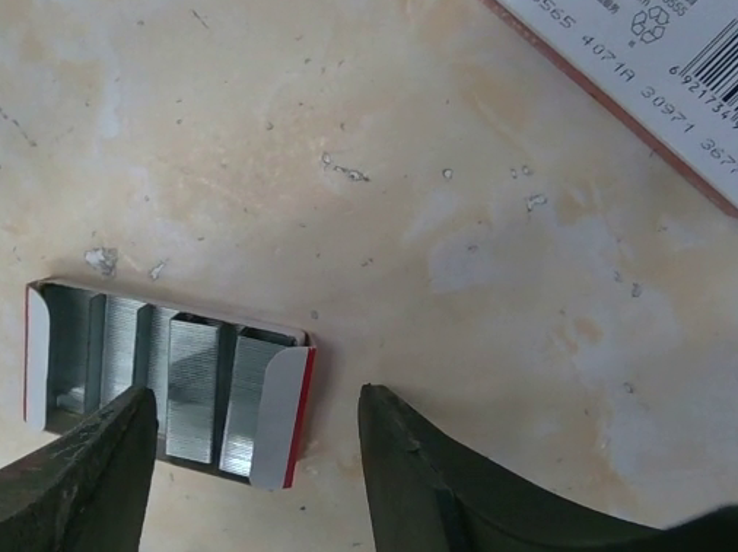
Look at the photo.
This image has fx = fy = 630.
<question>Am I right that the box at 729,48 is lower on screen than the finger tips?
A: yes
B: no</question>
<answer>B</answer>
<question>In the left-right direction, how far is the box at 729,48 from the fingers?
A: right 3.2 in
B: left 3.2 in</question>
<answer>A</answer>
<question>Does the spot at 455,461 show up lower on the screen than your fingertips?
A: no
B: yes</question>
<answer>B</answer>
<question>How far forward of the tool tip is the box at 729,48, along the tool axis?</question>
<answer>0.9 in.</answer>
